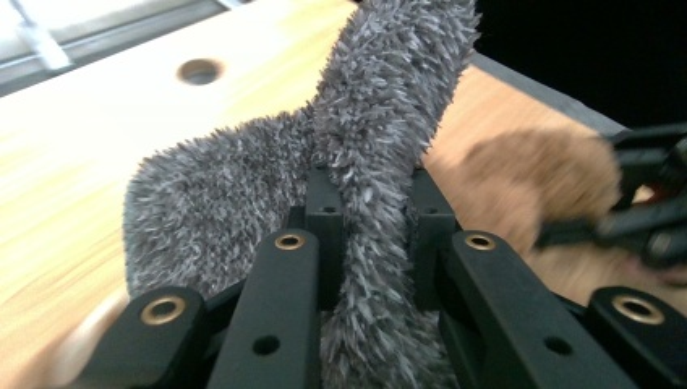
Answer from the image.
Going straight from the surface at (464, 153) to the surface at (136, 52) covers 14.7 inches.
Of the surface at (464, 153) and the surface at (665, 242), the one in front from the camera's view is the surface at (665, 242).
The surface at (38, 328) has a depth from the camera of 8.6 inches.
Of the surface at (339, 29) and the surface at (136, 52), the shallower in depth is the surface at (136, 52).
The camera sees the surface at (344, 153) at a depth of 3.8 inches.
